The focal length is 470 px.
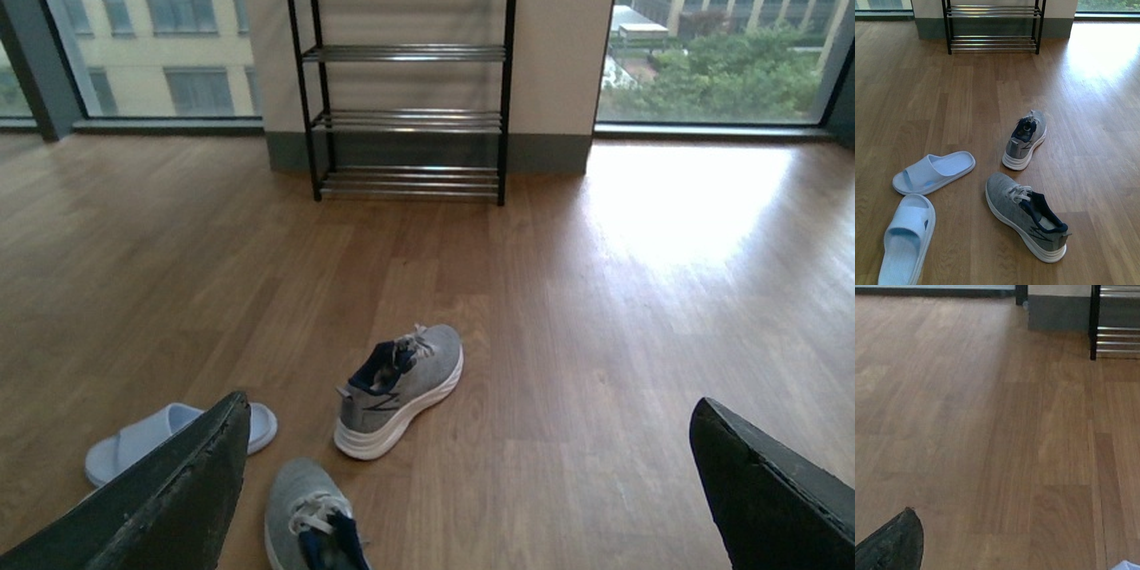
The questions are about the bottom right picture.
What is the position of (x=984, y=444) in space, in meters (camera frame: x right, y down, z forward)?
(-0.025, 0.035, 1.011)

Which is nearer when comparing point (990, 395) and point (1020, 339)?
point (990, 395)

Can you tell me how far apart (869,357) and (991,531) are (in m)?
0.799

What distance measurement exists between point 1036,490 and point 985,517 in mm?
111

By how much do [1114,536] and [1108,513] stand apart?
5.5 cm

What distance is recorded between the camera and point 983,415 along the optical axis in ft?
3.638

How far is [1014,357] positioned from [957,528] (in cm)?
67.5

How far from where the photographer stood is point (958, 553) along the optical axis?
762 millimetres

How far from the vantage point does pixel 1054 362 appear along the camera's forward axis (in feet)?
4.325

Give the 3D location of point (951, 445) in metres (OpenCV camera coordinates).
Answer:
(-0.093, 0.037, 1.015)

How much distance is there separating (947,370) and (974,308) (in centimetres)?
51.0

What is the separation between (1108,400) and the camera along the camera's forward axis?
1130 millimetres

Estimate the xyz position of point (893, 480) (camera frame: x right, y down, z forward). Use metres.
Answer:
(-0.193, 0.100, 0.930)

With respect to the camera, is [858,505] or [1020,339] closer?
[858,505]

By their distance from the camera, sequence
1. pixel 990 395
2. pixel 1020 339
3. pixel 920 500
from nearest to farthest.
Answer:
pixel 920 500
pixel 990 395
pixel 1020 339

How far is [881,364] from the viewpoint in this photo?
53.87 inches

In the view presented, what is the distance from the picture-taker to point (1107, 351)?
135.3cm

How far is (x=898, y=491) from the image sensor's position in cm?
90.2

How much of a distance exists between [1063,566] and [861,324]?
1.206m

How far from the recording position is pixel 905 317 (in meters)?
1.684

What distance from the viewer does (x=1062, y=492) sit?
0.861m

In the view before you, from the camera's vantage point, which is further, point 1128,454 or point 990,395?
point 990,395

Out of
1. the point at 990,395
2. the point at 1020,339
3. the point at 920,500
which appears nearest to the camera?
the point at 920,500
